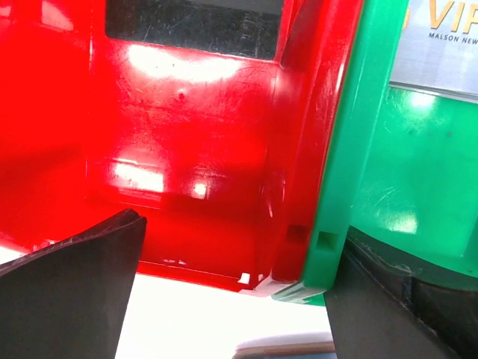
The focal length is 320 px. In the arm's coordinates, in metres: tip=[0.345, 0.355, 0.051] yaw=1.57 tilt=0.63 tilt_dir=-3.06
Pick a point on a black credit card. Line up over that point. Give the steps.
Black credit card: pixel (193, 19)
Where the gripper would land: (229, 200)
Offset right in the picture ≈ -0.018 m
Offset up in the picture ≈ 0.090 m
Picture right, in the arm's axes = (cos(yaw), sin(yaw)) = (cos(1.57), sin(1.57)) = (0.001, 1.000)
Picture up, in the arm's axes = (-sin(yaw), cos(yaw)) = (-1.000, 0.001)
Move = offset right · picture right + offset up · picture up = -0.018 · (0.001, 1.000) + 0.090 · (-1.000, 0.001) = (-0.090, -0.018) m
Goal = tip + move = (0.345, 0.355) + (-0.090, -0.018) = (0.255, 0.337) m
Distance to move = √((-0.090)² + (-0.018)²) = 0.092 m
Lined up before the move (within 0.02 m)? 0.092 ≥ 0.02, so no
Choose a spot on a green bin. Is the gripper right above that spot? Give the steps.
Green bin: pixel (425, 172)
Where the gripper would land: (229, 200)
Offset right in the picture ≈ 0.105 m
Offset up in the picture ≈ 0.016 m
Picture right, in the arm's axes = (cos(yaw), sin(yaw)) = (cos(1.57), sin(1.57)) = (0.001, 1.000)
Picture up, in the arm's axes = (-sin(yaw), cos(yaw)) = (-1.000, 0.001)
Move = offset right · picture right + offset up · picture up = 0.105 · (0.001, 1.000) + 0.016 · (-1.000, 0.001) = (-0.016, 0.105) m
Goal = tip + move = (0.345, 0.355) + (-0.016, 0.105) = (0.329, 0.460) m
Distance to move = √((-0.016)² + 0.105²) = 0.106 m
Lined up (within 0.02 m)? 0.106 ≥ 0.02, so no
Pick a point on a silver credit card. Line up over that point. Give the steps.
Silver credit card: pixel (473, 52)
Where the gripper would land: (229, 200)
Offset right in the picture ≈ 0.117 m
Offset up in the picture ≈ 0.076 m
Picture right, in the arm's axes = (cos(yaw), sin(yaw)) = (cos(1.57), sin(1.57)) = (0.001, 1.000)
Picture up, in the arm's axes = (-sin(yaw), cos(yaw)) = (-1.000, 0.001)
Move = offset right · picture right + offset up · picture up = 0.117 · (0.001, 1.000) + 0.076 · (-1.000, 0.001) = (-0.076, 0.117) m
Goal = tip + move = (0.345, 0.355) + (-0.076, 0.117) = (0.269, 0.472) m
Distance to move = √((-0.076)² + 0.117²) = 0.140 m
Lined up before the move (within 0.02 m)? 0.140 ≥ 0.02, so no
